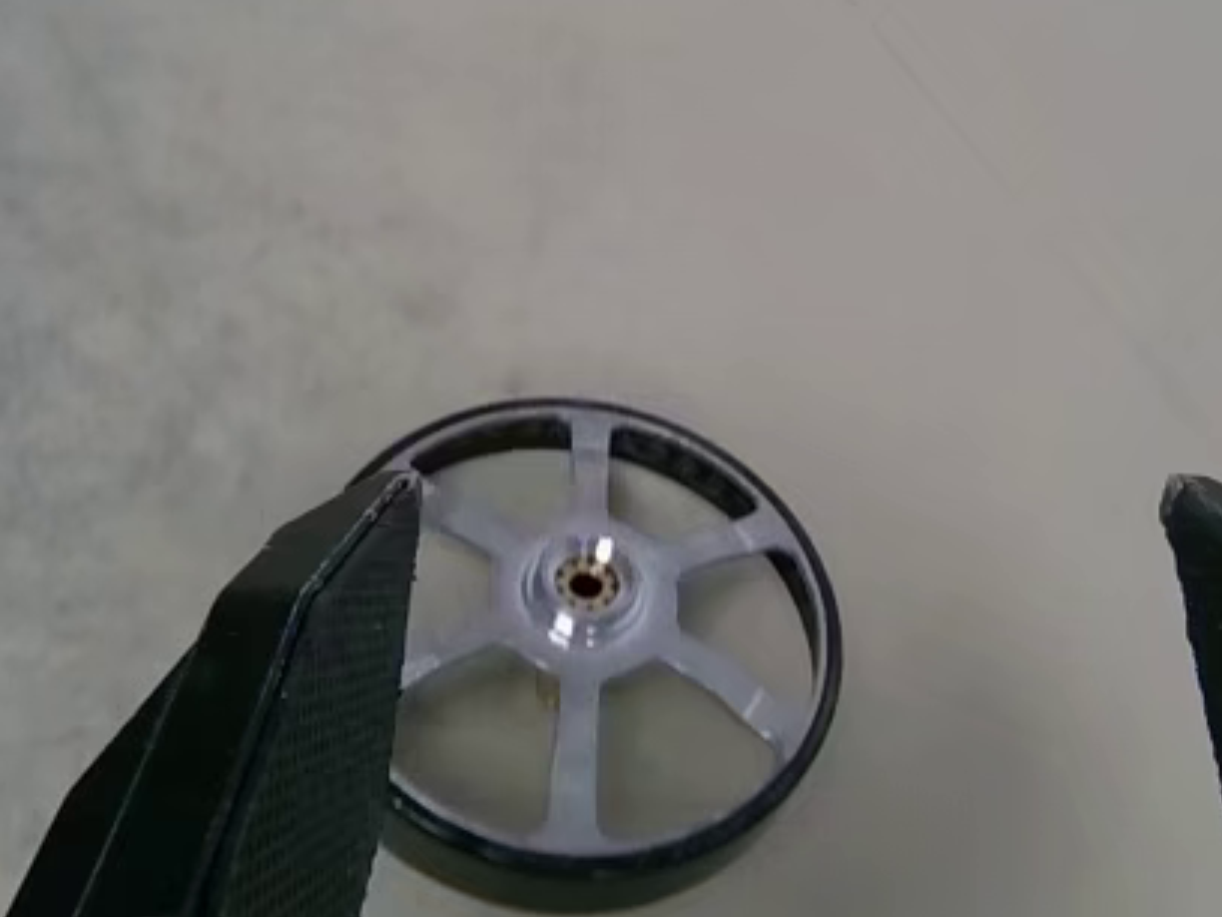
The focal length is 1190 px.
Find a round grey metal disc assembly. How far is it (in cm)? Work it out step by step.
Pixel: (582, 594)
Edges: (592, 402), (624, 902)
Apparent size = √((624 - 592)² + (902 - 402)²) = 501 px
Physical size ≈ 7.2 cm
Depth = focal length × physical size / apparent size = 1190 × 7.2 / 501 = 17.1 cm
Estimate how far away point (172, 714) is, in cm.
7.0
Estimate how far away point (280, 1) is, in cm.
22.6
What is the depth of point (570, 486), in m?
0.181
